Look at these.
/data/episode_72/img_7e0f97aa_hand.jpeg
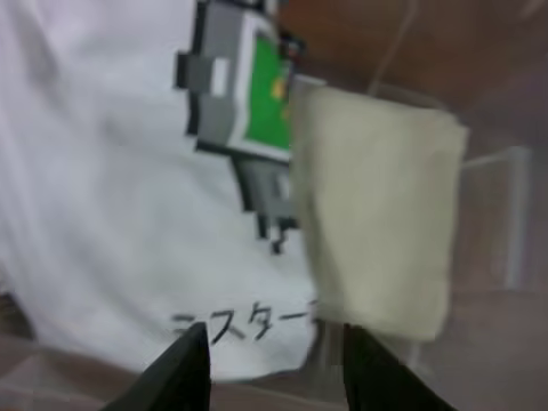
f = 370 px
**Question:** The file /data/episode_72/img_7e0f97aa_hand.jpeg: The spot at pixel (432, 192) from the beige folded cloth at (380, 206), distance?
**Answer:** About 0.038 m, straight-line.

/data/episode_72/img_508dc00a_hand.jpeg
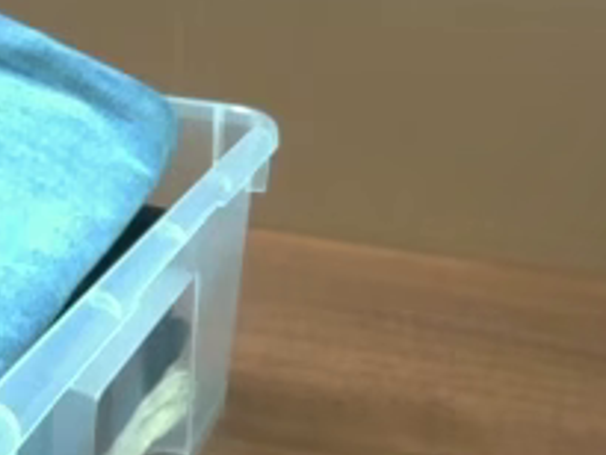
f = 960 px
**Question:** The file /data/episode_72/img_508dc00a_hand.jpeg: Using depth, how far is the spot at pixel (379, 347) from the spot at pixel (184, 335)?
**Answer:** approx 0.156 m

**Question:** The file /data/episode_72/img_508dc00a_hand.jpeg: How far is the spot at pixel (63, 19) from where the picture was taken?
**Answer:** Roughly 0.627 m.

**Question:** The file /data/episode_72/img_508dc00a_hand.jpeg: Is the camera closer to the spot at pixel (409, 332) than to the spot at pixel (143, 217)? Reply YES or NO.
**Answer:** NO

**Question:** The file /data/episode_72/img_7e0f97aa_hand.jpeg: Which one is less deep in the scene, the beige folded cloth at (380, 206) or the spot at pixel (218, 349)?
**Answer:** The spot at pixel (218, 349), I think.

